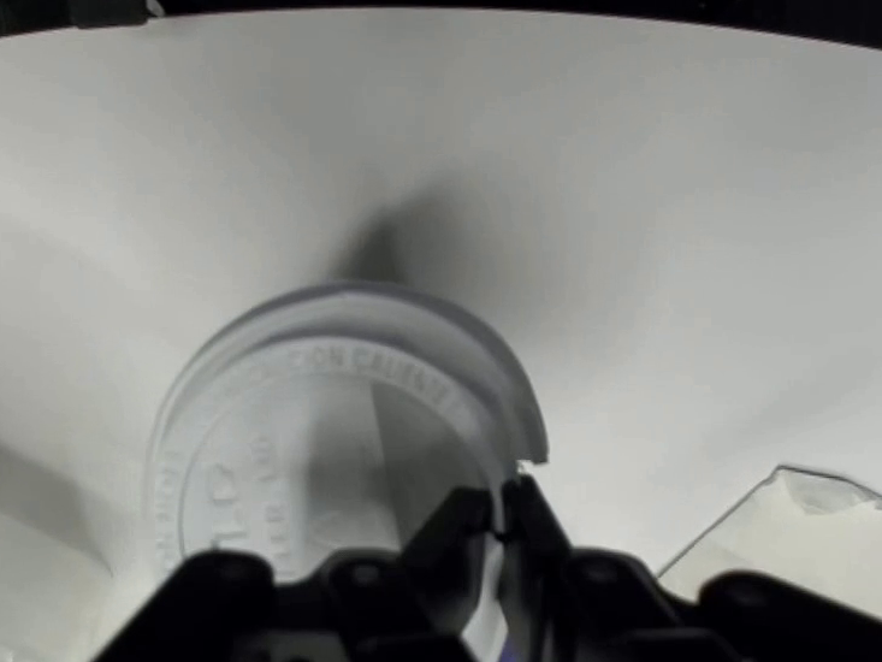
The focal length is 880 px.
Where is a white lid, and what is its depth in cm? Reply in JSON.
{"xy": [291, 462], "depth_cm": 19.5}
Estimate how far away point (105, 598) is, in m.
0.352
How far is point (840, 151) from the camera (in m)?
0.305
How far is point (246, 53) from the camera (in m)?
0.315
